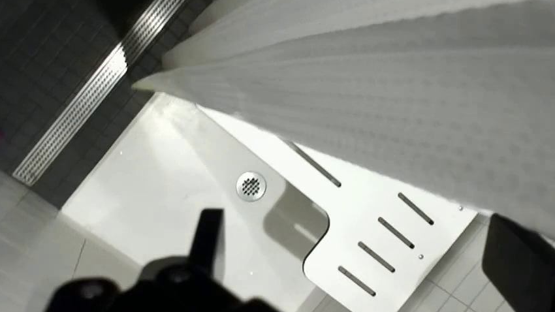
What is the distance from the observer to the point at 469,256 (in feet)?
4.474

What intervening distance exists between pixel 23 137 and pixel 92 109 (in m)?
0.228

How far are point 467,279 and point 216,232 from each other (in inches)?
53.07

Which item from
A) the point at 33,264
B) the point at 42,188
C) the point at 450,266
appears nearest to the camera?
the point at 33,264

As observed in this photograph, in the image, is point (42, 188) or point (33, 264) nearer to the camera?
point (33, 264)

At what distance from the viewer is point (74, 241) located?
1.460m

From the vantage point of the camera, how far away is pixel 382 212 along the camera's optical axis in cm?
135.4

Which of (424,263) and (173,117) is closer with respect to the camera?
(424,263)

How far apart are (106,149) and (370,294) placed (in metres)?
0.957

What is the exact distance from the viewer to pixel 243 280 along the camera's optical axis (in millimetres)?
1741

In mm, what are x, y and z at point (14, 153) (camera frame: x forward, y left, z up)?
(1500, 831, 7)

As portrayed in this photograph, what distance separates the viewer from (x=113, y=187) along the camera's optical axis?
1590 mm

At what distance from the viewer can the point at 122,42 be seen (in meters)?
1.539

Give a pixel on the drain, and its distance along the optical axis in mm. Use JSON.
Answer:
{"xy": [251, 187], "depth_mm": 1696}

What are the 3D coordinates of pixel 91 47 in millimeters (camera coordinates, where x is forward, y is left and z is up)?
(1516, 588, 342)

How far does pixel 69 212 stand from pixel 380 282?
1.020m

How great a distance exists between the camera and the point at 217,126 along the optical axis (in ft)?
5.377

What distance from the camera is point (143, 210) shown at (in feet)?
5.317
